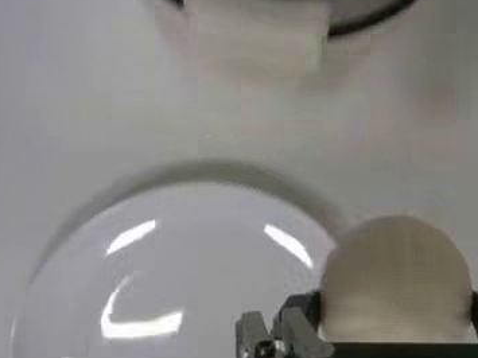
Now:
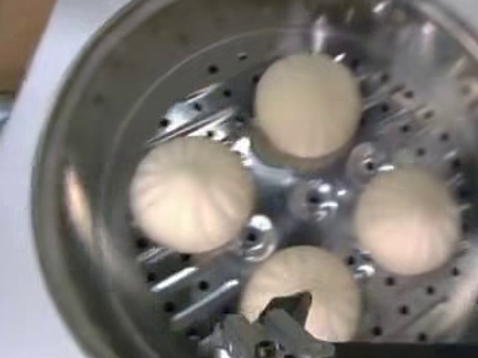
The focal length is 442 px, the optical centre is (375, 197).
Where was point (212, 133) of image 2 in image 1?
out of view
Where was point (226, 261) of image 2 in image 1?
out of view
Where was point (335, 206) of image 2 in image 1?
out of view
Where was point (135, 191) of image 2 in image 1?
out of view
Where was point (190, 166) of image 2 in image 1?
out of view
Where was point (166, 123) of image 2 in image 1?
out of view
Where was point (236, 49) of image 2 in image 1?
out of view
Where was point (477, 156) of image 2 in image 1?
out of view
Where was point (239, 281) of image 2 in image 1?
out of view
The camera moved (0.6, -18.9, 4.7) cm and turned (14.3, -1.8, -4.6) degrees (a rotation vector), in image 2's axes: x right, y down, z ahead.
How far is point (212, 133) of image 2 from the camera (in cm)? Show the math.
Match in image 1: out of view, so can't triangulate
Estimated depth ≈ 32.6 cm
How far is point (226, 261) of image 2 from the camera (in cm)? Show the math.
Match in image 1: out of view, so can't triangulate
Estimated depth ≈ 30.4 cm
